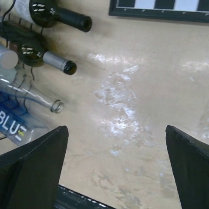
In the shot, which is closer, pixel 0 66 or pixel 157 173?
pixel 0 66

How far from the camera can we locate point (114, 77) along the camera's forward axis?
0.402 meters

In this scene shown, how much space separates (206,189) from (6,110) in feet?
1.586

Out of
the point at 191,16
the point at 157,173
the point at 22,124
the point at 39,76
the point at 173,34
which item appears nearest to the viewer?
the point at 191,16

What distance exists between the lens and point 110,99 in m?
0.414

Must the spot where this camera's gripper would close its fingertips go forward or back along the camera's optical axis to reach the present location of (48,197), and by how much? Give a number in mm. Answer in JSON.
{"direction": "back", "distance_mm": 37}

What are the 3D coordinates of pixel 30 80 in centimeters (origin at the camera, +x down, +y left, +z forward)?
(-5.8, 18.0, 47.6)

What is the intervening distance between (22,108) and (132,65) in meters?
0.325

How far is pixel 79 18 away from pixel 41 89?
0.750ft

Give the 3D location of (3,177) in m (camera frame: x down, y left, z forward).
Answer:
(0.025, 0.035, 0.067)

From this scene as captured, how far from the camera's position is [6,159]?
0.289ft

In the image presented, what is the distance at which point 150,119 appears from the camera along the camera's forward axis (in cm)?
37.8

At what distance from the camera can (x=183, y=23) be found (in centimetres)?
32.6

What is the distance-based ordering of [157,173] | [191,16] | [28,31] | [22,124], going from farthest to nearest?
[22,124] → [28,31] → [157,173] → [191,16]

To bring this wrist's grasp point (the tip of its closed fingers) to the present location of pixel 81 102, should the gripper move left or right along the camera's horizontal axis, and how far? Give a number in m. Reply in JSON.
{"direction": "left", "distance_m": 0.062}

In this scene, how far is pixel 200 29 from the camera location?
31.5cm

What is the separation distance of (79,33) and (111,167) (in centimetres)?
31.5

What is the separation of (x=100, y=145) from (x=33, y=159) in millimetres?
359

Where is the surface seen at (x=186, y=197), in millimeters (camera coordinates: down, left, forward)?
(54, -47, 104)

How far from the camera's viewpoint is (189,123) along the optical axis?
343 mm

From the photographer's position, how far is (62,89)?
18.57 inches

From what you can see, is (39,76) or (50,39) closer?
(50,39)

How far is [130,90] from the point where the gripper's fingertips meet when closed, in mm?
253

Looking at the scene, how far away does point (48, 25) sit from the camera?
0.404 metres

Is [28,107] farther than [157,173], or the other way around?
[28,107]

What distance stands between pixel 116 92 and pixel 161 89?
0.097 metres

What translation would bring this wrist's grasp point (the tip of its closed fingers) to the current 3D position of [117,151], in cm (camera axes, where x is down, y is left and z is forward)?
(7.7, -2.2, 27.5)
